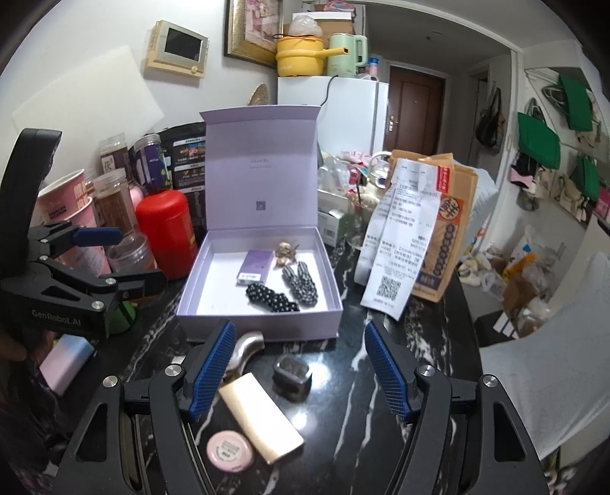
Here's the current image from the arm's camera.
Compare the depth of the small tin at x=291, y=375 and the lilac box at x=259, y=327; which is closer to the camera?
The small tin.
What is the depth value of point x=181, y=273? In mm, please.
406 mm.
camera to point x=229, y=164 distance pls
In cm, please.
41.6 cm.
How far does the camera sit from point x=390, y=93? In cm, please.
279.7 cm.
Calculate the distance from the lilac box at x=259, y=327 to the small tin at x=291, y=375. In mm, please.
84 mm.
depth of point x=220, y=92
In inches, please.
25.6 in.
